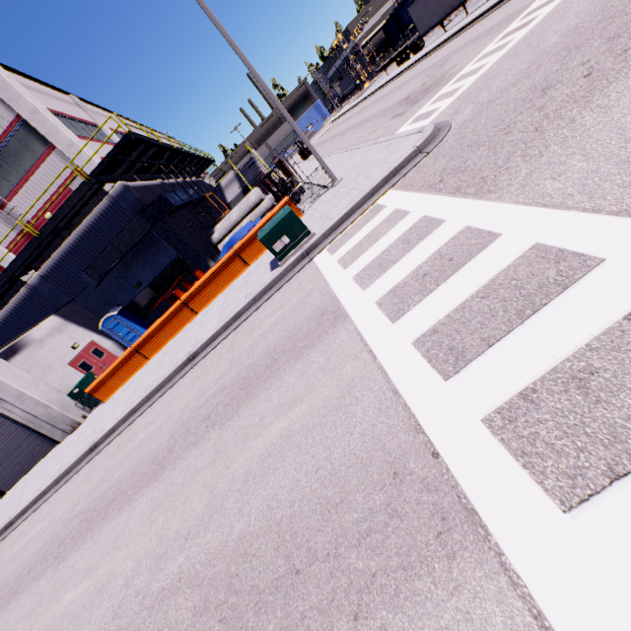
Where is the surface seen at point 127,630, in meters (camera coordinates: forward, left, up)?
(3.95, 2.35, -3.94)

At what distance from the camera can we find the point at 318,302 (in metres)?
6.84

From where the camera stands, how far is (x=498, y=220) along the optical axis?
4508mm

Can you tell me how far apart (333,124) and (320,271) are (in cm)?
5135

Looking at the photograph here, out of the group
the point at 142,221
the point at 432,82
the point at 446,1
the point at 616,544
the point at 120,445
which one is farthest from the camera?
the point at 446,1

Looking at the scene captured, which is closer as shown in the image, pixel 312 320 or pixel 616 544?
pixel 616 544

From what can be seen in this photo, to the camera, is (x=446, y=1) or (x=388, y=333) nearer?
(x=388, y=333)

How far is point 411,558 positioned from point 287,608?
128 cm

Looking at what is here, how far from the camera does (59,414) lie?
49.8ft

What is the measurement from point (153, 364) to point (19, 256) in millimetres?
10560

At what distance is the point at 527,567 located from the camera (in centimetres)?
194

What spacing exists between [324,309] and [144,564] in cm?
499

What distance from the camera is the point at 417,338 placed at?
3982mm

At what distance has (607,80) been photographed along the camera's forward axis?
16.6 feet

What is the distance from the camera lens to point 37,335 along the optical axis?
56.1 ft

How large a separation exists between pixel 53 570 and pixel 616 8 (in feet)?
55.5

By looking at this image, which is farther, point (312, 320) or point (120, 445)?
point (120, 445)

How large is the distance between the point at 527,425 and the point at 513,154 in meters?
5.08

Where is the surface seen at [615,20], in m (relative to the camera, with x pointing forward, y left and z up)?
(6.36, -6.05, 5.95)

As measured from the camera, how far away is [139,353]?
14641mm

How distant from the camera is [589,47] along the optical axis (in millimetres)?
6328

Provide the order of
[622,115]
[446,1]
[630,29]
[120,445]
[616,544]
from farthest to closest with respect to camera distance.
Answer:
[446,1]
[120,445]
[630,29]
[622,115]
[616,544]

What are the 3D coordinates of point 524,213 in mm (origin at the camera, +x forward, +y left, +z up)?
(4230, -2796, 1368)
